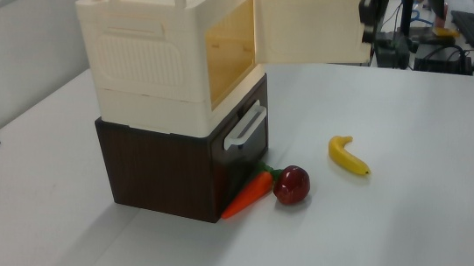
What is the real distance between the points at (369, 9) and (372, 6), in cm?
0.7
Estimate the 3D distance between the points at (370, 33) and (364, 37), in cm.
1.3
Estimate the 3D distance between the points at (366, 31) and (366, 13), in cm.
5.6
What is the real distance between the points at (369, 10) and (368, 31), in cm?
7.2
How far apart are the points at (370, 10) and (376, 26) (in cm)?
7.4
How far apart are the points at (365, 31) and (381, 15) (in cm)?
4.6
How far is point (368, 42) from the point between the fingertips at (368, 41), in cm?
0.8
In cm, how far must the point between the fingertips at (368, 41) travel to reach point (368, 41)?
1.4
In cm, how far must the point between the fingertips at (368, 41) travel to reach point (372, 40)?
1.4
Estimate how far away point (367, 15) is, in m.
0.98
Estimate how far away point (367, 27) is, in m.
1.03
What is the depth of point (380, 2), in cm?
98.9
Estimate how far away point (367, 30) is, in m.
1.03
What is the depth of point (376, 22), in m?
1.02
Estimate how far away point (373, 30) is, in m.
1.03
